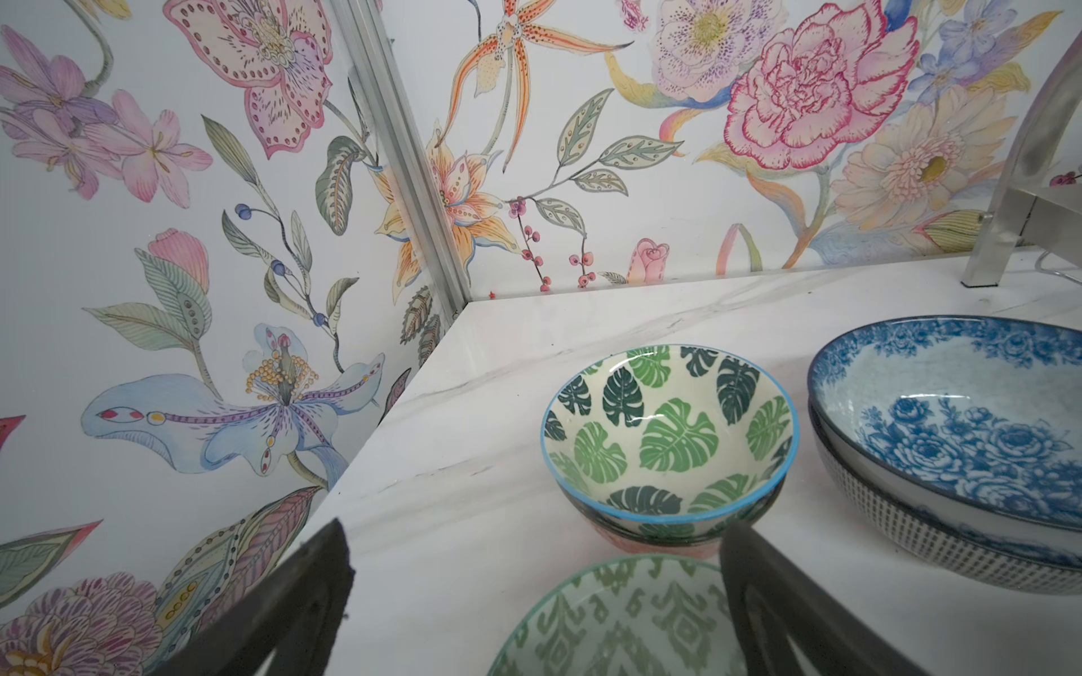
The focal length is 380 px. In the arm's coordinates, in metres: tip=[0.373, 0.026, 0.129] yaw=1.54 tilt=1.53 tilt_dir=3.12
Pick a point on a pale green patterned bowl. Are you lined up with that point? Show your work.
Pale green patterned bowl: at (621, 621)
Going straight down, the gripper lands at: (567, 640)
Gap right in the image ≈ 0.018 m
Gap up in the image ≈ 0.006 m
Image right, in the arm's axes = (cos(yaw), sin(yaw)) = (cos(1.54), sin(1.54)) = (0.031, 1.000)
Image up, in the arm's axes = (-sin(yaw), cos(yaw)) = (-1.000, 0.031)
Move = gap right × image right + gap up × image up = 0.018 × (0.031, 1.000) + 0.006 × (-1.000, 0.031) = (-0.005, 0.018) m
Goal = tip + move = (0.373, 0.026) + (-0.005, 0.018) = (0.368, 0.044) m
Length of the move = √((-0.005)² + 0.018²) = 0.019 m
Lined up (within 0.02 m)? 0.019 < 0.02, so yes
